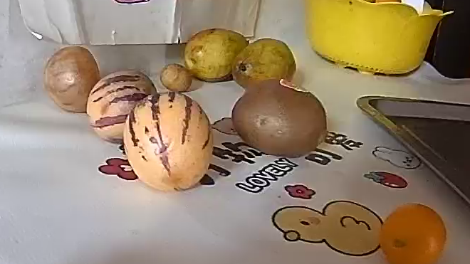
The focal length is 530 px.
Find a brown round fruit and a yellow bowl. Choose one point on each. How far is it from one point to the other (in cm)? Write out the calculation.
Brown round fruit: pixel (281, 119), depth ≈ 33.8 cm
Yellow bowl: pixel (352, 32), depth ≈ 61.0 cm
Gap across the image ≈ 20.2 cm
Depth gap = 61.0 − 33.8 = 27.2 cm
Total distance = √(gap across the image² + depth gap²) = √(20.2² + 27.2²) = 33.9 cm
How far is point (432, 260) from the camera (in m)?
0.227
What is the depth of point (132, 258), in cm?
23.1
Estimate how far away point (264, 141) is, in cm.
34.5
